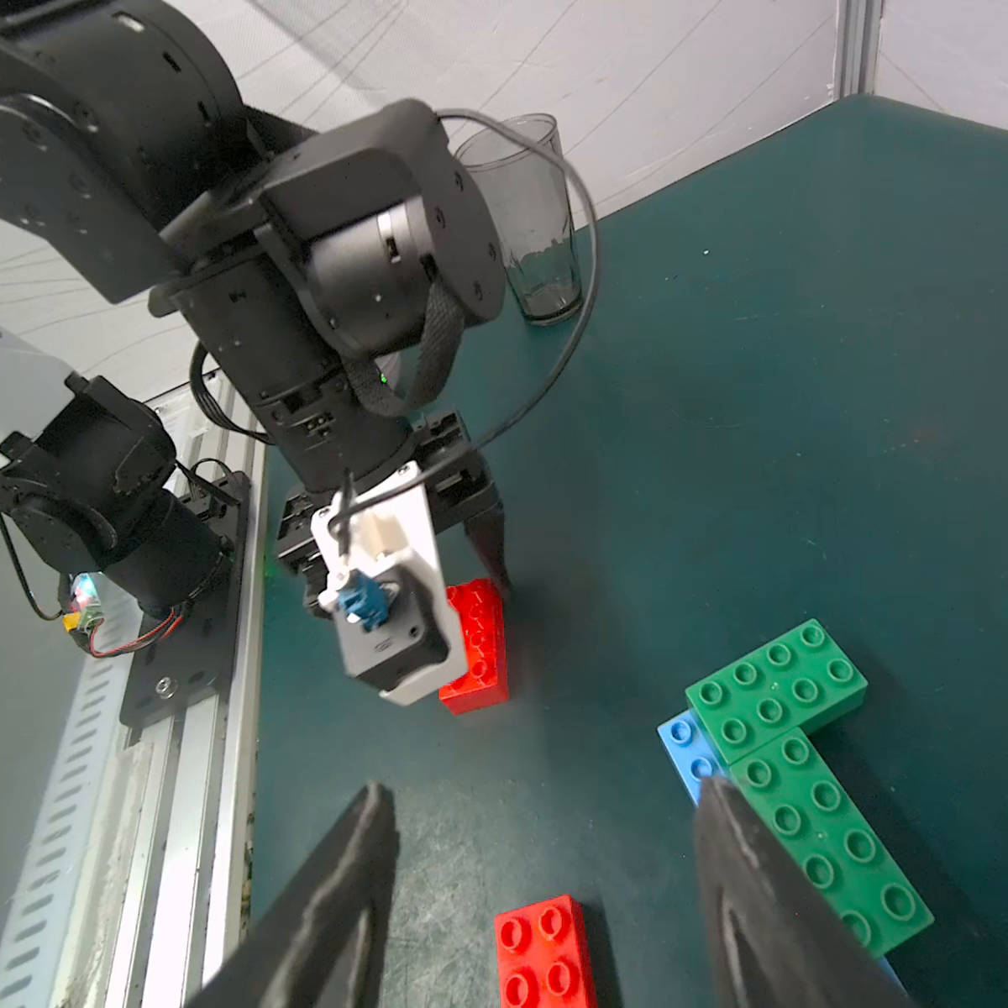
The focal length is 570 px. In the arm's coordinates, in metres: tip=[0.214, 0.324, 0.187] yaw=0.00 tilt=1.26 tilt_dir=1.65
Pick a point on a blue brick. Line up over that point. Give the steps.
Blue brick: at (682, 737)
Where the gripper would land: (634, 980)
Error right in the image ≈ 0.033 m
Error up in the image ≈ 0.076 m
Image right, in the arm's axes = (cos(yaw), sin(yaw)) = (cos(0.00), sin(0.00)) = (1.000, 0.000)
Image up, in the arm's axes = (-sin(yaw), cos(yaw)) = (0.000, 1.000)
Move = error right × image right + error up × image up = 0.033 × (1.000, 0.000) + 0.076 × (0.000, 1.000) = (0.033, 0.076) m
Target = tip + move = (0.214, 0.324) + (0.033, 0.076) = (0.247, 0.400) m
Distance to move = √(0.033² + 0.076²) = 0.083 m
Lined up to begin with (within 0.02 m)? 0.083 ≥ 0.02, so no
